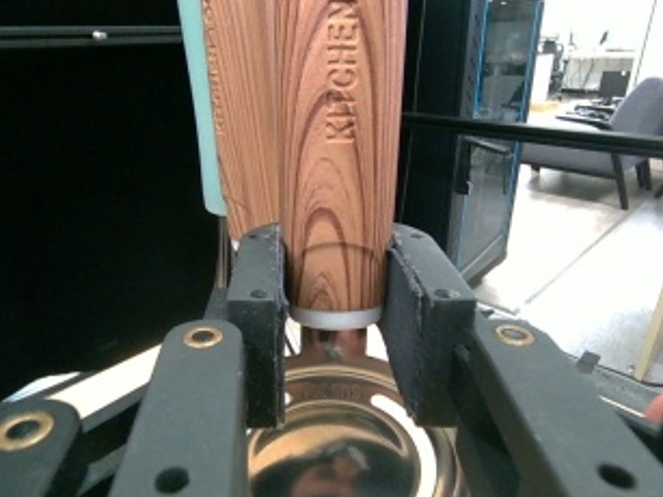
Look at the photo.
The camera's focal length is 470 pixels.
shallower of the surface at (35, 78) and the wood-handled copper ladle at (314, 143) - the wood-handled copper ladle at (314, 143)
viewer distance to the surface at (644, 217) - 283.3 cm
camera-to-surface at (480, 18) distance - 141.2 cm
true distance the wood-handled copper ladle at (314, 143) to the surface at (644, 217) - 330.0 cm
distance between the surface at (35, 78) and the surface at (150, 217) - 42.7 cm
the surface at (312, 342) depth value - 9.7 cm
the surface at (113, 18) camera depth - 102.1 cm
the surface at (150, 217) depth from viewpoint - 126.1 cm
